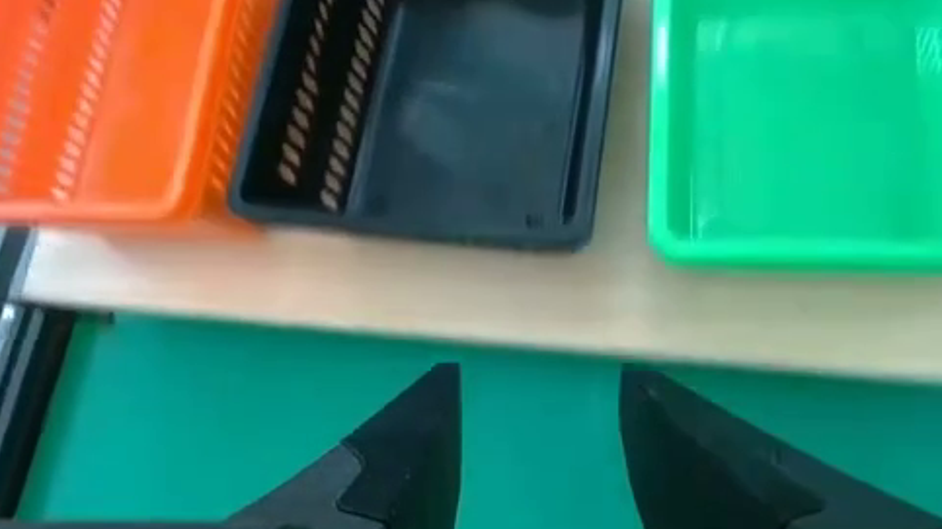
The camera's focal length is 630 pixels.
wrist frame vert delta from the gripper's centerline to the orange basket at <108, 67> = up by 54mm
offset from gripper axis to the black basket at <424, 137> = left by 34mm, then up by 27mm
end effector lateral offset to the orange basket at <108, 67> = left by 186mm
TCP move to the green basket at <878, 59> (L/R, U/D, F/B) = right by 125mm, then up by 57mm, then forward by 132mm
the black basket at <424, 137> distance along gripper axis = 162mm
